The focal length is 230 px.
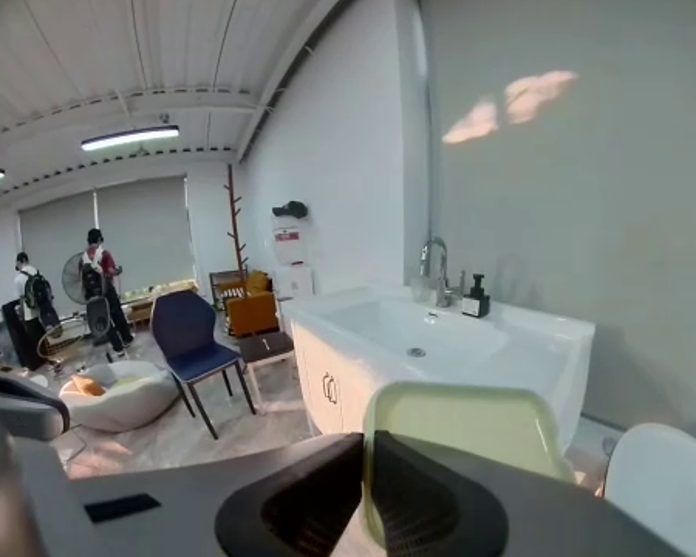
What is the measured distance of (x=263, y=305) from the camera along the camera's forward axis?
2.312 m

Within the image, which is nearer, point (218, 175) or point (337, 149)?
point (337, 149)

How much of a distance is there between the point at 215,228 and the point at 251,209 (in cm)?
78.5

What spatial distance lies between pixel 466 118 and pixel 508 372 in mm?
1044

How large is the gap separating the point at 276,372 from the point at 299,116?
233.1 cm

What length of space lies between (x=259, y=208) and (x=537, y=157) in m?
3.679

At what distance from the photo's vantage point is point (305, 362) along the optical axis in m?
0.993

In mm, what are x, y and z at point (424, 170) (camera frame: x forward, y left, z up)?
(1072, -359, 533)

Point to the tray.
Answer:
[475,424]

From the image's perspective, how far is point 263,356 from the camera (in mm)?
1322

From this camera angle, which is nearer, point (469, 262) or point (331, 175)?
point (469, 262)

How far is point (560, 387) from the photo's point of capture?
30.3cm

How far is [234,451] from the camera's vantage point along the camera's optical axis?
3.404 ft

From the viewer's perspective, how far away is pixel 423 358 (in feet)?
2.441

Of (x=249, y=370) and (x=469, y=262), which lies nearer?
(x=469, y=262)

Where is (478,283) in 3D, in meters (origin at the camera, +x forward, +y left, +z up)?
(0.702, -0.431, -0.007)

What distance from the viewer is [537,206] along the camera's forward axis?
2.229 ft

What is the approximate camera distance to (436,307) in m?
0.847
